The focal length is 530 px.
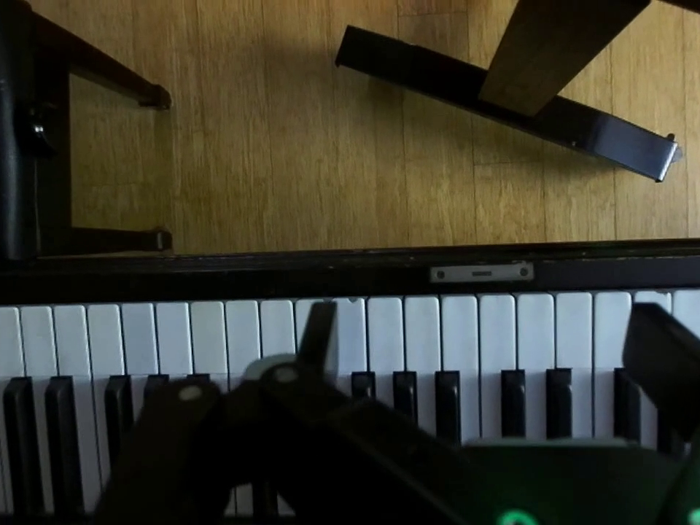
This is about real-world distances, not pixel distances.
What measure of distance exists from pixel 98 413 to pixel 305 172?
0.78m

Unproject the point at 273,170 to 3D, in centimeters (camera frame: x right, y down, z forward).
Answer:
(-15.6, -18.8, 109.9)

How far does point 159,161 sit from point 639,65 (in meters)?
0.97

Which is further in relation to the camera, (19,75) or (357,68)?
(357,68)

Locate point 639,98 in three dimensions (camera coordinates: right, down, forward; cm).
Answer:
(56.0, -31.7, 100.9)

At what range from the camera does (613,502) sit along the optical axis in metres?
0.08

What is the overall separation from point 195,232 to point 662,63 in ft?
3.22

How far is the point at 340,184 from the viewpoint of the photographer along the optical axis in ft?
3.56

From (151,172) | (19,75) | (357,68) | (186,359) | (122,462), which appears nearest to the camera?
(122,462)

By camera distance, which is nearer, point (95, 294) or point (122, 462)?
point (122, 462)

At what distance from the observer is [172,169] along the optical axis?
1.12 metres

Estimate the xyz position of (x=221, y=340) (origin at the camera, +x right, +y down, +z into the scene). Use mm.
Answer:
(-84, 52, 357)

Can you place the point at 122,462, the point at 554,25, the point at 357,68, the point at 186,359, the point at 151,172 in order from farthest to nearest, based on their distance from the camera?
the point at 151,172 > the point at 357,68 > the point at 554,25 > the point at 186,359 > the point at 122,462

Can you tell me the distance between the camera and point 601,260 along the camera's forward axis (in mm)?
336

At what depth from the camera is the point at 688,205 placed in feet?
3.30

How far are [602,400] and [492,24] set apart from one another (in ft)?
2.99

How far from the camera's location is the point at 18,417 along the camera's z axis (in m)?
0.37

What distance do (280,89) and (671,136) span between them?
2.457 ft

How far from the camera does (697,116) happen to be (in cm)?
99.7

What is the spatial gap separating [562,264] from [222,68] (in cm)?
95.0

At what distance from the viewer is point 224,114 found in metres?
1.11

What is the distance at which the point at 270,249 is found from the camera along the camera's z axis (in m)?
1.10

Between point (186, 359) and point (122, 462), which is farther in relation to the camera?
point (186, 359)
